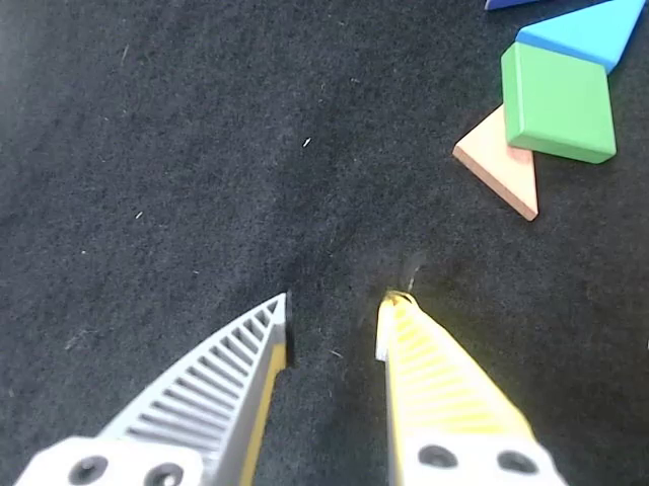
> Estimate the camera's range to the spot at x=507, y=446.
0.078 m.
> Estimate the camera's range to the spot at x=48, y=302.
0.163 m.
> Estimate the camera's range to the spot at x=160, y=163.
0.171 m.
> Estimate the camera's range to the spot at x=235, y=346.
0.108 m.
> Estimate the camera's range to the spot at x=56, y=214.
0.171 m.
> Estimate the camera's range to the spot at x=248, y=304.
0.153 m.
